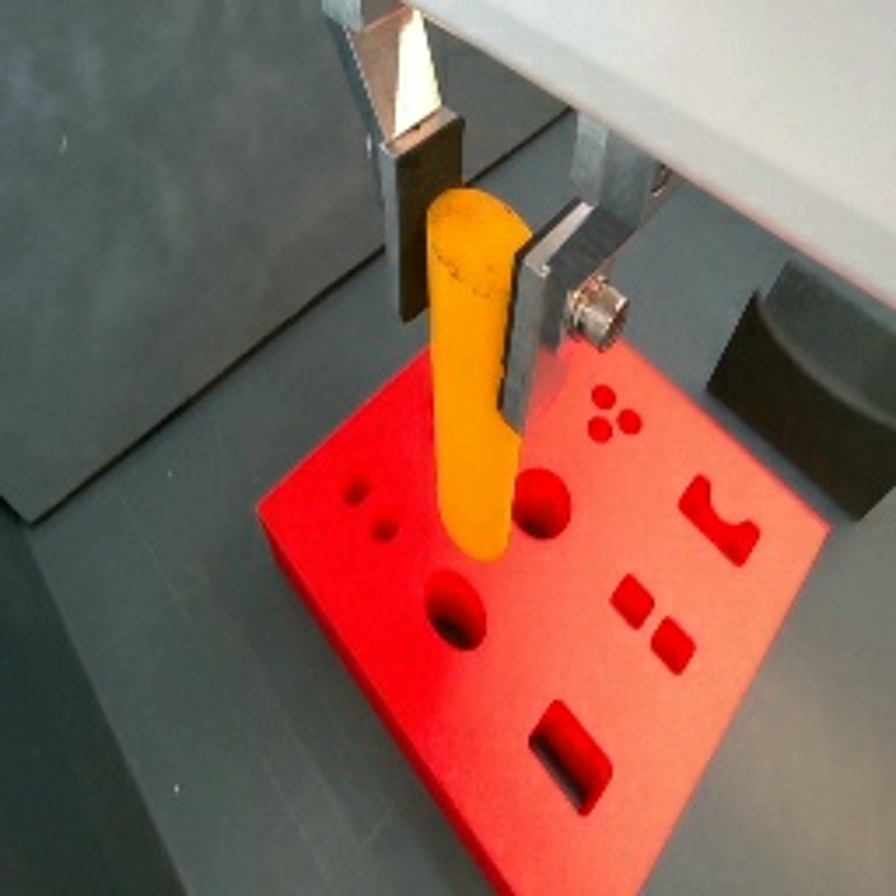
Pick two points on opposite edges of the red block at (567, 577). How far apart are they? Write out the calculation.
Real span: about 23.1 cm
Edge pixels: (401, 745), (717, 428)
Span in pixels = sqrt((717 - 401)^2 + (745 - 428)^2) = 448 px
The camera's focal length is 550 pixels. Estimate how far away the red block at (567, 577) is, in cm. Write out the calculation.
Distance = focal length * real span / span in pixels = 550 * 23.1 / 448 = 28.4 cm
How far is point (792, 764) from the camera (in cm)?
29.7
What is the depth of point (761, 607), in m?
0.285
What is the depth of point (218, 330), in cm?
39.3
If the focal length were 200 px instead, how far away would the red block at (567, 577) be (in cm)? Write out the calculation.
Distance = focal length * real span / span in pixels = 200 * 23.1 / 448 = 10.3 cm
